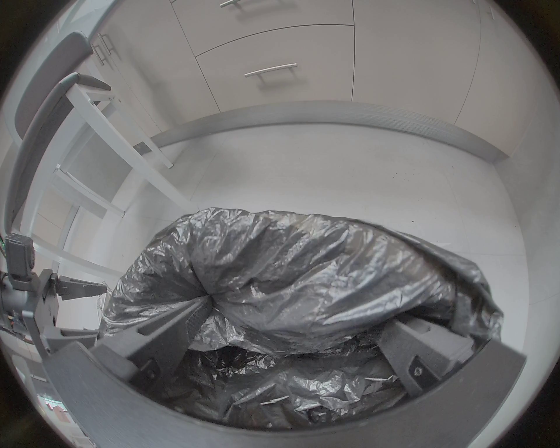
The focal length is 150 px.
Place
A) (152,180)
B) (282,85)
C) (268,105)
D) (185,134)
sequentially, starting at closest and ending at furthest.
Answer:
(152,180) < (282,85) < (268,105) < (185,134)

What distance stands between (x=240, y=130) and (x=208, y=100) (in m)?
0.186

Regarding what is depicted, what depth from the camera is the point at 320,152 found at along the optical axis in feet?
1.386

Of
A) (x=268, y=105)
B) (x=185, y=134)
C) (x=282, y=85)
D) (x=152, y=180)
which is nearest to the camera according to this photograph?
(x=152, y=180)

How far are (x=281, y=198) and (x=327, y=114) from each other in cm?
37.6

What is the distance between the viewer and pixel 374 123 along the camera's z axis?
0.432 m

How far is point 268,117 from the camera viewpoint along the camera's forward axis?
20.30 inches

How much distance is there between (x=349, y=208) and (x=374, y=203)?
0.064 metres

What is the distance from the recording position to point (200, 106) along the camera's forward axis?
448 mm

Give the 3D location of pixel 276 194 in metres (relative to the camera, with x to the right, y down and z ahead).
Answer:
(-0.008, -0.077, 0.380)

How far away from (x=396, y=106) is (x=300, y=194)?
0.423m

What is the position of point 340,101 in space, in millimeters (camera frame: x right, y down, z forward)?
(193, -392, 379)

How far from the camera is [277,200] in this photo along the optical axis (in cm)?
37.1

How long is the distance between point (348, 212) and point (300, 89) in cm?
39.4

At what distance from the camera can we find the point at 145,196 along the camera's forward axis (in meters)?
0.524

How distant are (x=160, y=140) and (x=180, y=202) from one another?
28.03 inches

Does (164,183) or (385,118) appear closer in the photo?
(164,183)

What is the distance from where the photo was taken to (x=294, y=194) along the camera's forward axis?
14.56 inches

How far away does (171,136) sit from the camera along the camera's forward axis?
0.646 meters

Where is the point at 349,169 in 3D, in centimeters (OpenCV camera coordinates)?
(19.1, -14.8, 37.4)

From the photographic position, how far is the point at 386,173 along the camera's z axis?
1.145ft

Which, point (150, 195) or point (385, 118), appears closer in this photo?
point (385, 118)

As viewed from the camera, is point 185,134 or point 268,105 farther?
point 185,134
